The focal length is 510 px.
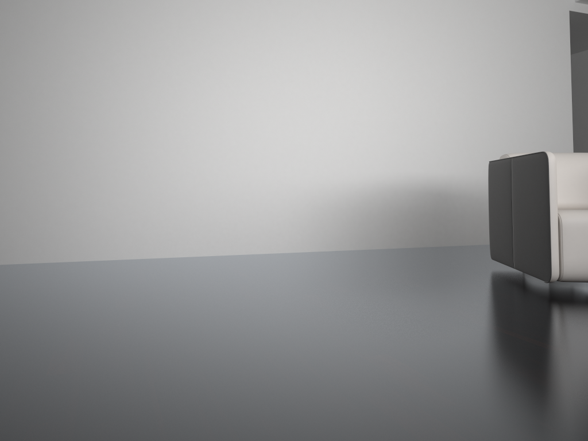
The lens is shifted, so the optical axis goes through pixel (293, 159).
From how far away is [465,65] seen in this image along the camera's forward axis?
452cm

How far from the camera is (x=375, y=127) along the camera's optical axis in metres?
4.16

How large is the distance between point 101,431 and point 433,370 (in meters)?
0.81

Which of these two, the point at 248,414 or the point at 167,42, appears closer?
the point at 248,414

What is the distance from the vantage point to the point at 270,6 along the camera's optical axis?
12.8 ft

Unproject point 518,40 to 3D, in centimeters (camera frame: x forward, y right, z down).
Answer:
(475, 211, -112)

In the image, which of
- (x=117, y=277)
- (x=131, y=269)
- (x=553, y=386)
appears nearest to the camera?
(x=553, y=386)

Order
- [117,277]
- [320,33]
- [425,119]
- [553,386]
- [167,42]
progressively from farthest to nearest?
1. [425,119]
2. [320,33]
3. [167,42]
4. [117,277]
5. [553,386]

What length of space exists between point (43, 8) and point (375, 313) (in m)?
2.88

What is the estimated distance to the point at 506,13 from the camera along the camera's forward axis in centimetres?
472

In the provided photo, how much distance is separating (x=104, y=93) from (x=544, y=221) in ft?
9.12

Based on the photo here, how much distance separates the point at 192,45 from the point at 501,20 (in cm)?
288

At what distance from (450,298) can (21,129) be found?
2.76 meters

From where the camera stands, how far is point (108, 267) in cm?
308

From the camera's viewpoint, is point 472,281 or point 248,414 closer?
point 248,414

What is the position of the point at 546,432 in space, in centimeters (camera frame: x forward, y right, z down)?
(99, 49, 53)

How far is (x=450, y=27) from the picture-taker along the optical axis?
448 cm

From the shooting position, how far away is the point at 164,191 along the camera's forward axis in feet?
11.6

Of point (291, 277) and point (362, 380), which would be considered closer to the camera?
point (362, 380)

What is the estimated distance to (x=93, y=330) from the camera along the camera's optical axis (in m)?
1.69

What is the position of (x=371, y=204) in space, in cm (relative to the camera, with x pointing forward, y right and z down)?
(410, 63, 36)

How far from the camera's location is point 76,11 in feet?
11.2

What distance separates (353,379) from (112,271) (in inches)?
80.0
